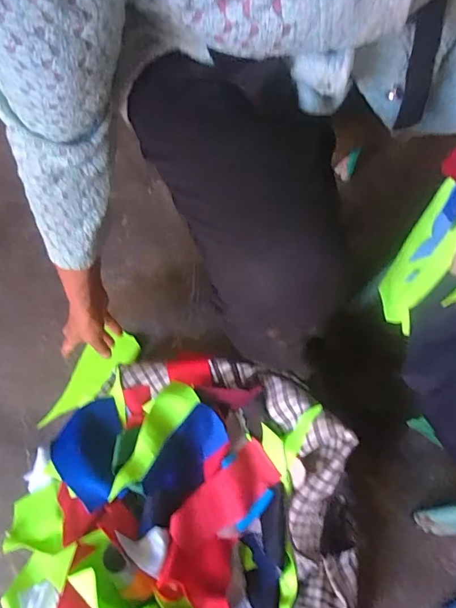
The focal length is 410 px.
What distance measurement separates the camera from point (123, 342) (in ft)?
2.241

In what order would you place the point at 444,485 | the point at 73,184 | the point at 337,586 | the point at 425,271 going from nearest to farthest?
the point at 425,271, the point at 73,184, the point at 337,586, the point at 444,485

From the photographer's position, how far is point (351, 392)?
27.39 inches

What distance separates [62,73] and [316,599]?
61.1 cm

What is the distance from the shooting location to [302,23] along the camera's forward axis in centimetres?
28.2

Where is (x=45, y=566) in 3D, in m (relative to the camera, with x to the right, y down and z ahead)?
(-0.272, 0.393, 0.568)

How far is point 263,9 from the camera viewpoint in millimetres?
279

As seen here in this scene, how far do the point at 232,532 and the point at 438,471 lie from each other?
337mm

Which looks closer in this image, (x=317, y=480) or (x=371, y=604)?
(x=317, y=480)

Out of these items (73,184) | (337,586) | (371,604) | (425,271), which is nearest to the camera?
(425,271)

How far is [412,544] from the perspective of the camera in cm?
56.2

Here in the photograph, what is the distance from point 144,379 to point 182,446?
0.132 metres

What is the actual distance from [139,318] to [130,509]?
1.073 ft

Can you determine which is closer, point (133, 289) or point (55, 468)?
point (55, 468)

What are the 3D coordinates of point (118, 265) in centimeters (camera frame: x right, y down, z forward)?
(-20.1, -6.2, 77.3)

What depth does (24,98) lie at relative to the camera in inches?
12.65

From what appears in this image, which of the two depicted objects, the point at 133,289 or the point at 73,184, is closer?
the point at 73,184

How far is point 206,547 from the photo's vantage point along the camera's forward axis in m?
0.504

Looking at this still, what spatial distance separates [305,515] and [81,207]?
439mm

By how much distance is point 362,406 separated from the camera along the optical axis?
677mm

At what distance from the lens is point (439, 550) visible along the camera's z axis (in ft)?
1.806

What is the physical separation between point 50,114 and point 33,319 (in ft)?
1.683

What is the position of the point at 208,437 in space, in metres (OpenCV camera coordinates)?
(-0.027, 0.186, 0.545)
